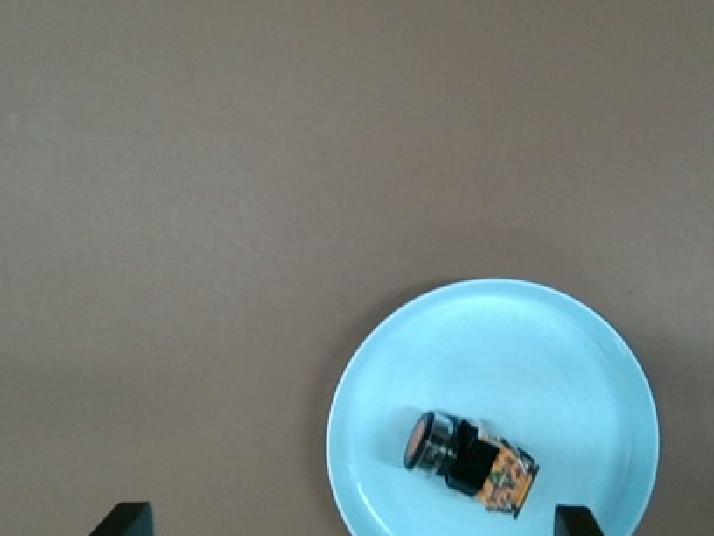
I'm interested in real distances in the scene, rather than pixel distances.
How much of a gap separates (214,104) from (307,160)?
0.06 meters

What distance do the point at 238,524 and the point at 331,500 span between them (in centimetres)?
5.5

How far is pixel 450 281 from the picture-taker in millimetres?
390

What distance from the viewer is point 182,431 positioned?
392 mm

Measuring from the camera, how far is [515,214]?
38.9cm

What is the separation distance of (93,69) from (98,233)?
0.306ft

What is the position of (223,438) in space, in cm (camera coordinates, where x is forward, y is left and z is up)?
(39.2, 7.7, -9.8)

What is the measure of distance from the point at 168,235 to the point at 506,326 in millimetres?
199

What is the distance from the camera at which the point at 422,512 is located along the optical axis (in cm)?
38.6

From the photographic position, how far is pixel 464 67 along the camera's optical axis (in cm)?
39.1

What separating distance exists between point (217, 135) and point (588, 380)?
0.25 meters

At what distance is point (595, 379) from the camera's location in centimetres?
37.9

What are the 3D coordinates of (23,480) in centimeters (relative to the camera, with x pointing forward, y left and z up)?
(39.4, 19.0, -12.2)

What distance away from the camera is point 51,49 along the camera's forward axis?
39.6 centimetres

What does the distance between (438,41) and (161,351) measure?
23.8cm

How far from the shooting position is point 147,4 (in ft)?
1.30

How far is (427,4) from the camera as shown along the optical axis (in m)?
0.39

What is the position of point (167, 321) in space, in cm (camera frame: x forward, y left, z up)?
(39.3, 10.8, -3.1)
